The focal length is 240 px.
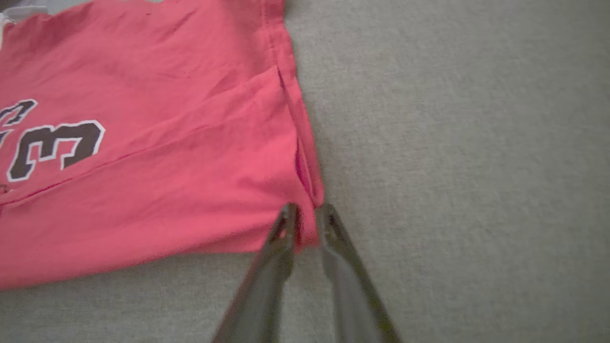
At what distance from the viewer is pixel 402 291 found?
11.7cm

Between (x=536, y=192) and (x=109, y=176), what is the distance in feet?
0.778

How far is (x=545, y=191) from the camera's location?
119 millimetres

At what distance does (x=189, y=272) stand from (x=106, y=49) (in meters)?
0.182

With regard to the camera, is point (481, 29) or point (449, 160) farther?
point (481, 29)

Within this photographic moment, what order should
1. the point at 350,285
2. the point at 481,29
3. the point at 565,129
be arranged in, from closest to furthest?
1. the point at 350,285
2. the point at 565,129
3. the point at 481,29

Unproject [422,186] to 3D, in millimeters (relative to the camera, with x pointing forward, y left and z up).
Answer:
(127, -64, 2)

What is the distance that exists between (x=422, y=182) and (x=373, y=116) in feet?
0.161

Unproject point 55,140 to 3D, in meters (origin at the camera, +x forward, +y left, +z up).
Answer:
(0.153, 0.170, 0.034)

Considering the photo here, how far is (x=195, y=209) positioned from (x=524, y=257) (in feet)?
0.556

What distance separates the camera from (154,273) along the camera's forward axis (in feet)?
0.433

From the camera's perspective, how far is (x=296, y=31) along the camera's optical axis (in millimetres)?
174

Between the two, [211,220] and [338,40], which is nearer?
[211,220]

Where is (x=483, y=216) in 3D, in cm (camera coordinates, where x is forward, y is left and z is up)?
(12.0, -9.2, -1.3)

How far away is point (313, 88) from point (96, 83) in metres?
0.160

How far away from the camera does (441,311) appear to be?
0.372 feet

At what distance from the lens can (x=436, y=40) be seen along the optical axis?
0.517 ft

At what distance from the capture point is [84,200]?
0.132 metres

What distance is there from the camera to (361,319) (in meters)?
0.057

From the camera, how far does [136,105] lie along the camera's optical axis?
0.154m

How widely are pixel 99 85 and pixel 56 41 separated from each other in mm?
85

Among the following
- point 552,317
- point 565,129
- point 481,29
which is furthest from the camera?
point 481,29
